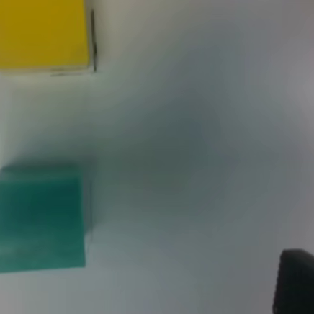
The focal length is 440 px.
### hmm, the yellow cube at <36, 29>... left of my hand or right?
Left

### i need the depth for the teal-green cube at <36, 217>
About 7.3 inches

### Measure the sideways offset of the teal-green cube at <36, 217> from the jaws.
Left: 1.1 inches

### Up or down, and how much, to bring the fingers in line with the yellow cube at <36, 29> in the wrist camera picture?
Up: 2.2 inches

